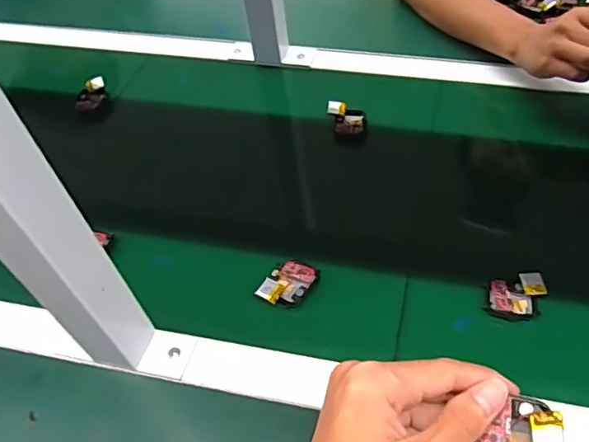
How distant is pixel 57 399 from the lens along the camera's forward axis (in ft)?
1.51

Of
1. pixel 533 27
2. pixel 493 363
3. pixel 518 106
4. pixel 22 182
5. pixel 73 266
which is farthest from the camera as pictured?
pixel 518 106

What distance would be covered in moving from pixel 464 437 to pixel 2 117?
11.38 inches

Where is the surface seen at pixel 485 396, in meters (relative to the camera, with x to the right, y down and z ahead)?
(0.099, 0.090, 0.271)

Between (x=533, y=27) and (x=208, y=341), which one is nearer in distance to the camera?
(x=208, y=341)

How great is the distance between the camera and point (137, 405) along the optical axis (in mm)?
448

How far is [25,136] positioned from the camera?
0.31 metres

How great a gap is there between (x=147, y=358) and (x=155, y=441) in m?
0.07

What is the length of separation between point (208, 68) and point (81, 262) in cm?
43.2

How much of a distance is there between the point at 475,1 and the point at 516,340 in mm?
450

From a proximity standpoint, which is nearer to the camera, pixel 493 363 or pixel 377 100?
pixel 493 363

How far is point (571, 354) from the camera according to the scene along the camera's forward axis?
0.44 meters

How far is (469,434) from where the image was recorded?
263mm

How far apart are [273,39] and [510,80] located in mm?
312

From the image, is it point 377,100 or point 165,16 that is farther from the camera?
point 165,16

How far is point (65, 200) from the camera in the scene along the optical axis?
0.35 meters

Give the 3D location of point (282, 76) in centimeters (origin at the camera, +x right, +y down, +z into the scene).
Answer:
(-1.4, -20.2, 74.0)

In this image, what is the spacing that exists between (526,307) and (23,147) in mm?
399

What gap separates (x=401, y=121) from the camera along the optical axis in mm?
752

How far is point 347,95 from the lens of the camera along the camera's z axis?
2.486ft

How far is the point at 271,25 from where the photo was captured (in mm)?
685

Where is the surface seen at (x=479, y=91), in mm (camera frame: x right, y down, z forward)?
(248, -175, 691)

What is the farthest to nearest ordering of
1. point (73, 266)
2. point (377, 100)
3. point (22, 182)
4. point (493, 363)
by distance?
1. point (377, 100)
2. point (493, 363)
3. point (73, 266)
4. point (22, 182)
